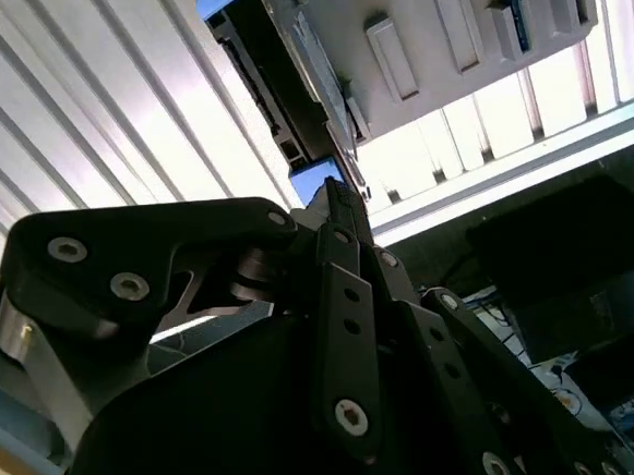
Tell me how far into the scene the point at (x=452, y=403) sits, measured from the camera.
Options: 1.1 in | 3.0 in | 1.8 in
3.0 in
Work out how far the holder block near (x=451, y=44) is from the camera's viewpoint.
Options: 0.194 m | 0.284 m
0.284 m
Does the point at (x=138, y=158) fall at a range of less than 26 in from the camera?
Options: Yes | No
Yes
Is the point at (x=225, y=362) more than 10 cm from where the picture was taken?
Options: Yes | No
No
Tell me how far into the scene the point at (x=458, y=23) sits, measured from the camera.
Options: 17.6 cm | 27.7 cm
27.7 cm
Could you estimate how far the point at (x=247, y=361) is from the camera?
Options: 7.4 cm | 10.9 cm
7.4 cm
